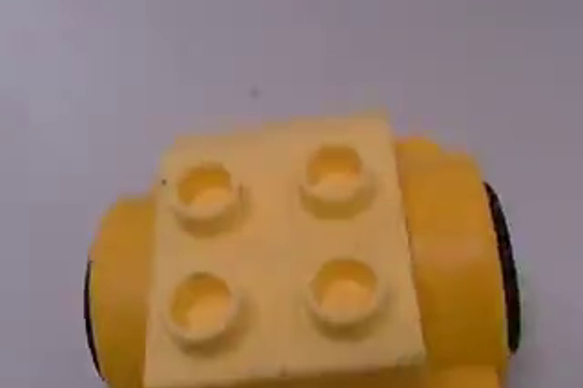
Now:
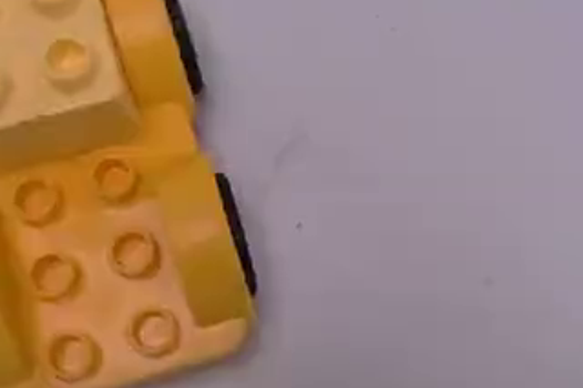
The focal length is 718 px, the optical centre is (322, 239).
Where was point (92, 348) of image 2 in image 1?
out of view
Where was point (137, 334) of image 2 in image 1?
out of view
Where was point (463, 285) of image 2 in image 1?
out of view
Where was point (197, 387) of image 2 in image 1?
out of view
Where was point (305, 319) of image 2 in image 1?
out of view
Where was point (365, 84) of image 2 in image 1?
out of view
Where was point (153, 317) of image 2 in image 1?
out of view
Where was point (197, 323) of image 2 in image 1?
out of view
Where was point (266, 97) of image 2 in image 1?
out of view
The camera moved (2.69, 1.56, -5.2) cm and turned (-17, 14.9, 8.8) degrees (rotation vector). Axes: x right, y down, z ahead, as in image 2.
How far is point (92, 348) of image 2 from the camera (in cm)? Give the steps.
Match in image 1: out of view, so can't triangulate
Estimated depth ≈ 13.4 cm
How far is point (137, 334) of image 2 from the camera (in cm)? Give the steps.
Match in image 1: out of view, so can't triangulate
Estimated depth ≈ 13.7 cm
